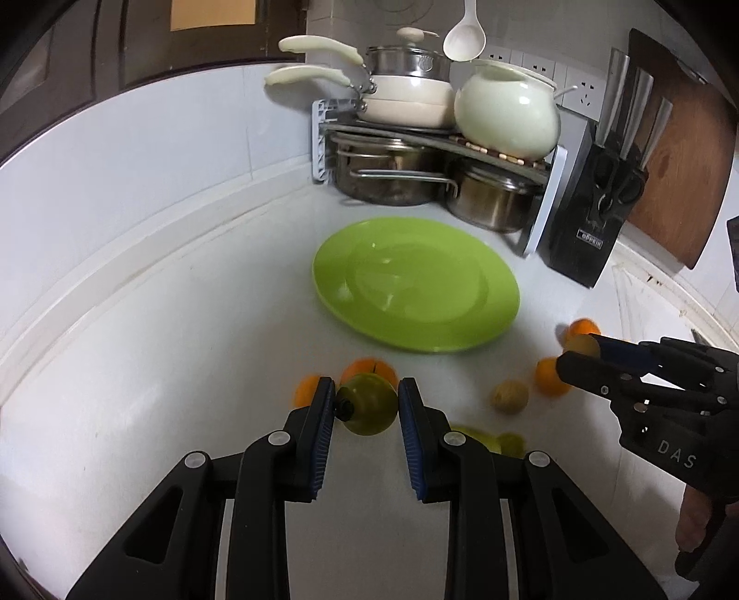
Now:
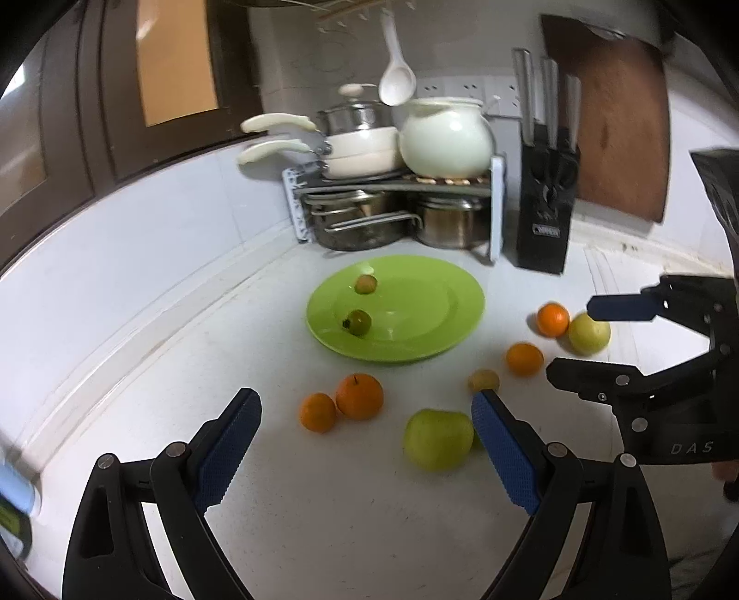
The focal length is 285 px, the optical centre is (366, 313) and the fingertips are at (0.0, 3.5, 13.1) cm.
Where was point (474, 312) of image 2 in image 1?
[507, 309]
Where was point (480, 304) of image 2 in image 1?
[514, 302]
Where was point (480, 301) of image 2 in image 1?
[514, 297]
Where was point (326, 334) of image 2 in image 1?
[333, 296]
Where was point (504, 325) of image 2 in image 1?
[531, 331]
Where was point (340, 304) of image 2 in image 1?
[353, 263]
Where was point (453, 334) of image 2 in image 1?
[481, 330]
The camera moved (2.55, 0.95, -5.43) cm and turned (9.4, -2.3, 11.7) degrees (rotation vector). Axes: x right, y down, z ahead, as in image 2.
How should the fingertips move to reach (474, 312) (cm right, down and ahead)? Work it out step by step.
Match in image 1: (507, 309)
Lens distortion: too large to triangulate
Estimated depth ≈ 30.4 cm
Right of the camera ≈ 12.0 cm
Down from the camera ≈ -0.1 cm
Offset = (right, down, depth) − fingertips = (12.0, -0.1, 30.4) − (0.0, 3.5, 13.1) = (12.0, -3.6, 17.3) cm
Is that point where the fingertips would close? no
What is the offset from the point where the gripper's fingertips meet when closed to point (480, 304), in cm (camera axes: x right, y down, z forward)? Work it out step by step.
Match in image 1: (514, 302)
Lens distortion: too large to triangulate
Estimated depth ≈ 31.2 cm
Right of the camera ≈ 13.1 cm
Down from the camera ≈ -1.0 cm
Offset = (right, down, depth) − fingertips = (13.1, -1.0, 31.2) − (0.0, 3.5, 13.1) = (13.1, -4.5, 18.1) cm
Is that point where the fingertips would close? no
